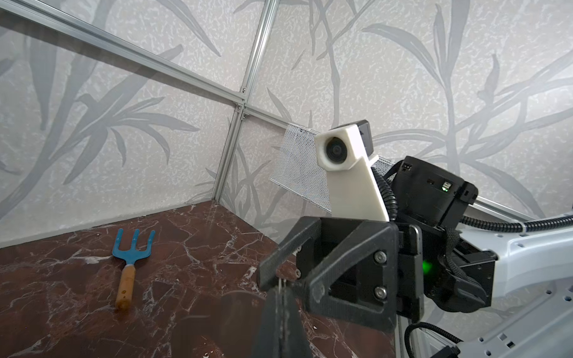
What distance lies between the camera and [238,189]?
868 millimetres

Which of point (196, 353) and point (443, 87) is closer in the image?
point (196, 353)

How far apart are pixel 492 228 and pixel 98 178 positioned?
75.1cm

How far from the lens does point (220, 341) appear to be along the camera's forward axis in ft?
1.222

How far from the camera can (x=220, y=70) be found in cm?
68.8

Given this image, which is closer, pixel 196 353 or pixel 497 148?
pixel 196 353

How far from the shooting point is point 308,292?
0.361 feet

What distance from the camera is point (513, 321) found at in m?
0.313

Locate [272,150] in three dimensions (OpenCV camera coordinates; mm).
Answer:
(-57, -99, 796)

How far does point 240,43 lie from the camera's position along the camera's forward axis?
715 millimetres

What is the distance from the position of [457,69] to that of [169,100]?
76.8 cm

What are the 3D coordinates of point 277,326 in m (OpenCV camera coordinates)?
(-0.003, 0.047, 0.073)

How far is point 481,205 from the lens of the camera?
0.542 m

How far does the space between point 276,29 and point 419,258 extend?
2.724ft

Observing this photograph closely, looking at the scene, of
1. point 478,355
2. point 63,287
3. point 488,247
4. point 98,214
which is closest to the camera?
point 488,247

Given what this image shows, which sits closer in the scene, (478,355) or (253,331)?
(478,355)

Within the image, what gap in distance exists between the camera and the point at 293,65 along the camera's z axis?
743mm

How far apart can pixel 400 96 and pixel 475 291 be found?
53.1 cm

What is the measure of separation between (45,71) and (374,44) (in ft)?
2.510

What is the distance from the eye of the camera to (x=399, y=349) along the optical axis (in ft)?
1.677

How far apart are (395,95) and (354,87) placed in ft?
0.389

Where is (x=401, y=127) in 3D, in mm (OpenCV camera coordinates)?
(327, -139, 620)

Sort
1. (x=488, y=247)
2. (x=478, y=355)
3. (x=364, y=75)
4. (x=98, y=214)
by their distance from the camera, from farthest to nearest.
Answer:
(x=364, y=75) > (x=98, y=214) > (x=478, y=355) > (x=488, y=247)
